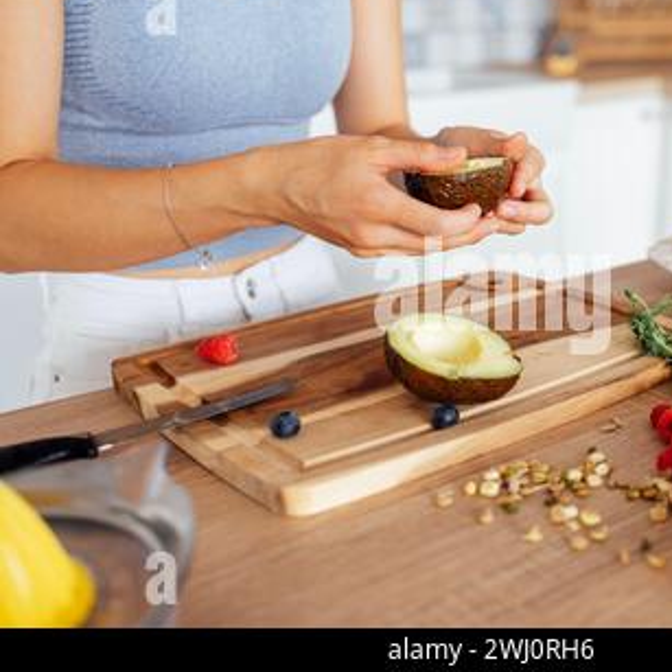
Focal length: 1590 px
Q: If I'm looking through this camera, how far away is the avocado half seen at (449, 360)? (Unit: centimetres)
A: 93.1
